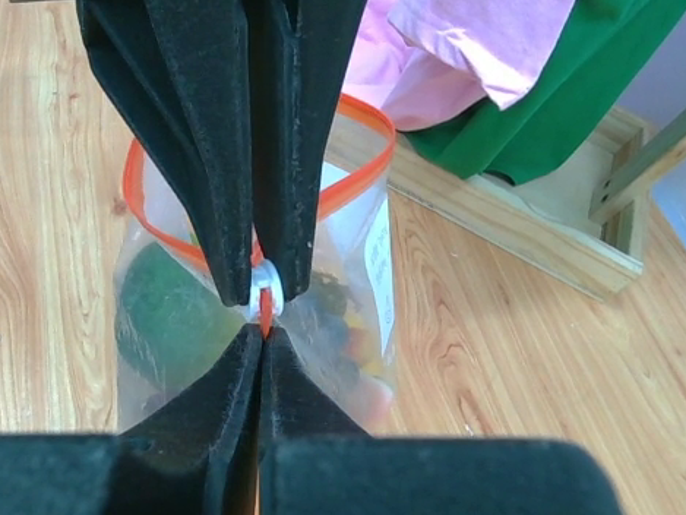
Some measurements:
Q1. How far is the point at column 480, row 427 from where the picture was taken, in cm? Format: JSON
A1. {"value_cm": 45.3}

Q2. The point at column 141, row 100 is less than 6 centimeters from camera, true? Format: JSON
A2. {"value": false}

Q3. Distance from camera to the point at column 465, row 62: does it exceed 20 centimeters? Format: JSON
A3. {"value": true}

